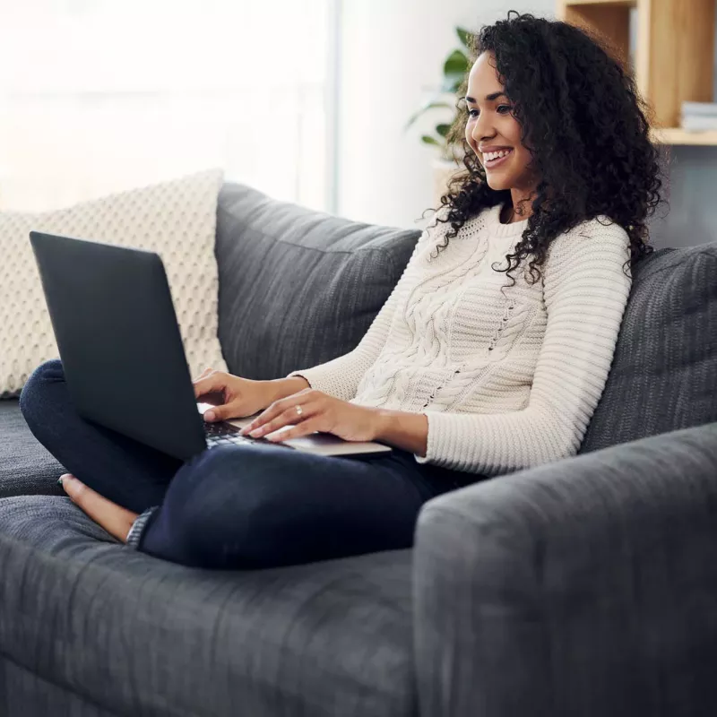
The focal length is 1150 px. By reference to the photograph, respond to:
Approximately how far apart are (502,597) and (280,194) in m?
3.21

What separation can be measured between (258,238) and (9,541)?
1057 millimetres

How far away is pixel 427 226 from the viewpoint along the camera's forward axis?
1.90 metres

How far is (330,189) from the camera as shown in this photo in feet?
13.8

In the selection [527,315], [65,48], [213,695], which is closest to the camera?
[213,695]

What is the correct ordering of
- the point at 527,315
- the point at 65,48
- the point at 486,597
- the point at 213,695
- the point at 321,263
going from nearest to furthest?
1. the point at 486,597
2. the point at 213,695
3. the point at 527,315
4. the point at 321,263
5. the point at 65,48

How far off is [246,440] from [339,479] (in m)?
0.22

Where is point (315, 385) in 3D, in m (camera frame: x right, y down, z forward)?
(-0.07, 0.04, 1.85)

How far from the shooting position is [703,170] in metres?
2.78

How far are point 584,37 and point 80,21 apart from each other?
2.24m

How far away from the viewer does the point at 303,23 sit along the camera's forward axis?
13.3 feet

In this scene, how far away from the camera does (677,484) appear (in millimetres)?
1180

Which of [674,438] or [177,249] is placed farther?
[177,249]

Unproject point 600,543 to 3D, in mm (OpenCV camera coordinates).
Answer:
(232, 177, 1103)

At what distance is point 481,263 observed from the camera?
172cm

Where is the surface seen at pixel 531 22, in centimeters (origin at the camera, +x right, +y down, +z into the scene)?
(26, -50, 172)

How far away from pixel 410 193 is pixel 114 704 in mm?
2763

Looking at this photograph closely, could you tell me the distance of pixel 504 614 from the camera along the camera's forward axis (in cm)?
103

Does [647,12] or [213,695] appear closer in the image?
[213,695]

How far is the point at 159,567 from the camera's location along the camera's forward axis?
134 centimetres

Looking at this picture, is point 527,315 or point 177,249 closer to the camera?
point 527,315

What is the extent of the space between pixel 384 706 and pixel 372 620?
9cm

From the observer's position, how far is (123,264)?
1312mm
